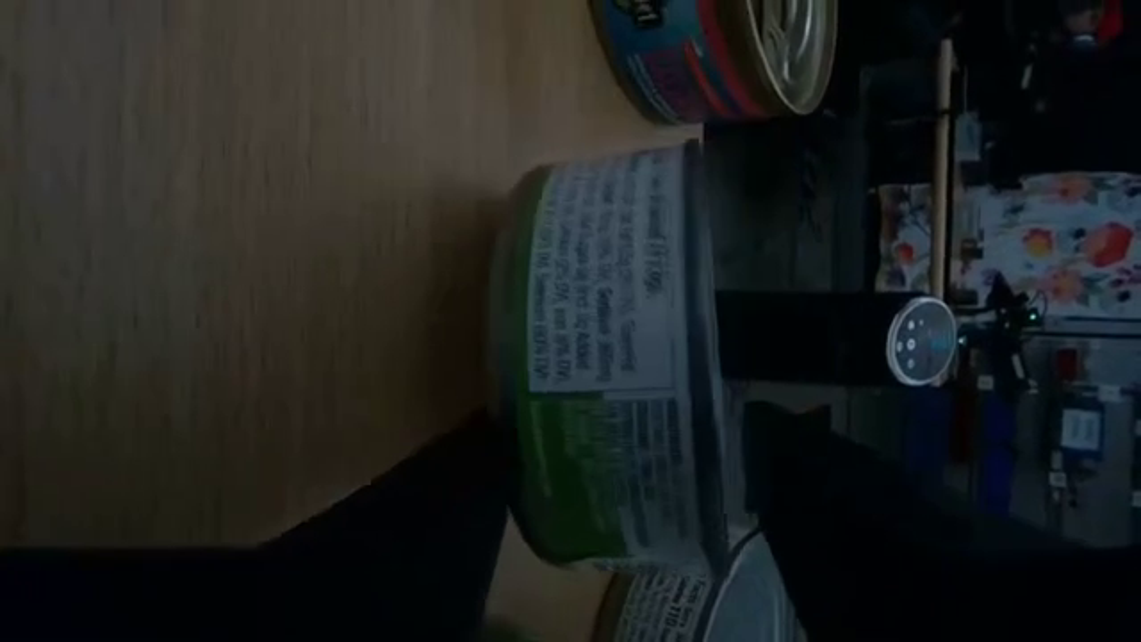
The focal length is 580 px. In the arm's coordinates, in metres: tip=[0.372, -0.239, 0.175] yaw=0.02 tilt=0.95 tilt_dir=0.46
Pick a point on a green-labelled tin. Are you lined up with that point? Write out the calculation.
Green-labelled tin: at (615, 364)
Spot straight below the gripper: (498, 406)
Gap right in the picture ≈ -0.020 m (measured parallel to the ground, though from here the point appears right of the landing spot)
Gap up in the picture ≈ 0.013 m
Picture right, in the arm's axes = (cos(yaw), sin(yaw)) = (cos(0.02), sin(0.02)) = (1.000, 0.020)
Picture up, in the arm's axes = (-sin(yaw), cos(yaw)) = (-0.020, 1.000)
Move = gap right × picture right + gap up × picture up = -0.020 × (1.000, 0.020) + 0.013 × (-0.020, 1.000) = (-0.020, 0.013) m
New position = tip + move = (0.372, -0.239) + (-0.020, 0.013) = (0.352, -0.226) m
Length of the move = √((-0.020)² + 0.013²) = 0.024 m
Lined up (within 0.02 m)? 0.024 ≥ 0.02, so no
